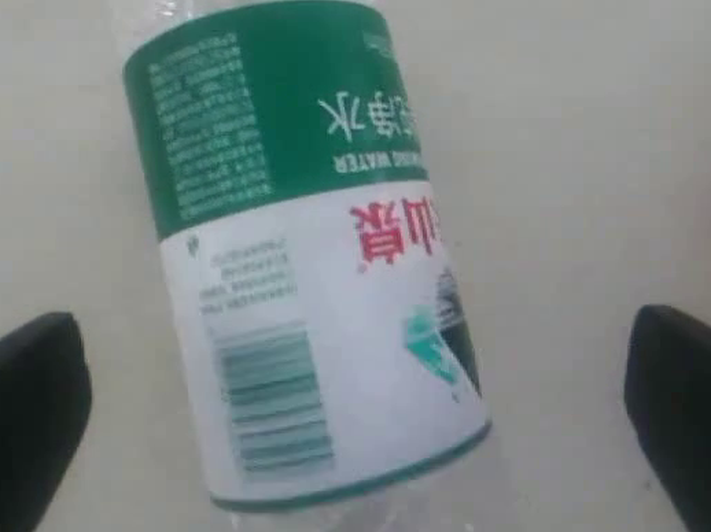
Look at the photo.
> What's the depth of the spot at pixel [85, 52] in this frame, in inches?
7.7 inches
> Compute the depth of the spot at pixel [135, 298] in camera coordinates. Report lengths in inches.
7.4 inches
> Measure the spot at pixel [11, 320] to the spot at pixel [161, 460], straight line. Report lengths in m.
0.055 metres
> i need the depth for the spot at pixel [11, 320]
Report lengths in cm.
18.5 centimetres
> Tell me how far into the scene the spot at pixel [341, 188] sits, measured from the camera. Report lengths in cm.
12.9 centimetres
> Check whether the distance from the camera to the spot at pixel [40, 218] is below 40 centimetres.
yes
